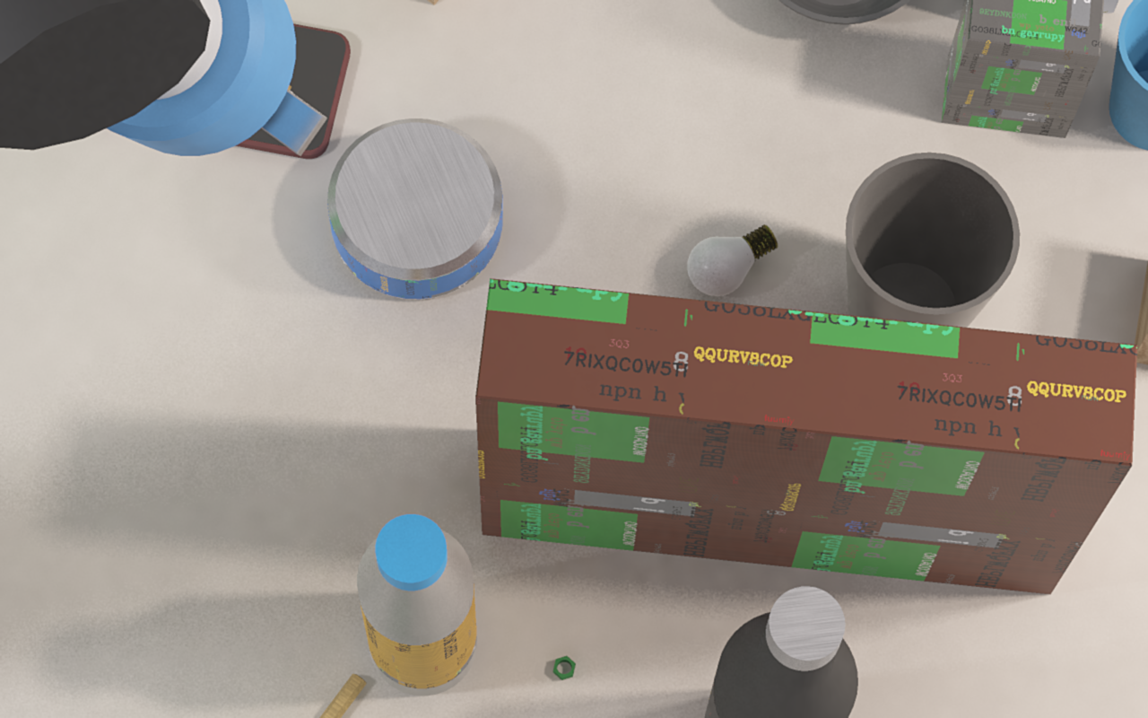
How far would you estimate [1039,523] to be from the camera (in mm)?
1309

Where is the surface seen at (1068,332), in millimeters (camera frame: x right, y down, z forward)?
(243, -13, 1458)

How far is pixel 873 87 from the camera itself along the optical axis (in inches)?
59.08

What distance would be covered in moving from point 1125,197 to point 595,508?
1.078 ft

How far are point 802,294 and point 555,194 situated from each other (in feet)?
0.435

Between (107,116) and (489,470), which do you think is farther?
(489,470)

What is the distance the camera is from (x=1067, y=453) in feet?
4.010

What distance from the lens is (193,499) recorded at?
55.99 inches

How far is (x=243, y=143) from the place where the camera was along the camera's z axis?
1.478m

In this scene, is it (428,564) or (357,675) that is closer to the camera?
(428,564)

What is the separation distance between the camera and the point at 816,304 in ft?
4.792

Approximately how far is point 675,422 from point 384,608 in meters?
0.155

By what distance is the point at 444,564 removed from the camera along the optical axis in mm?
1251

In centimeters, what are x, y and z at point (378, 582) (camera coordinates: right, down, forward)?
(-8.3, 9.6, 127.0)

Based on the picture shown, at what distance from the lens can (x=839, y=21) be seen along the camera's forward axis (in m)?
1.478

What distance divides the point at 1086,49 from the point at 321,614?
44.9 centimetres

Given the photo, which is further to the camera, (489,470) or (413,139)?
(413,139)
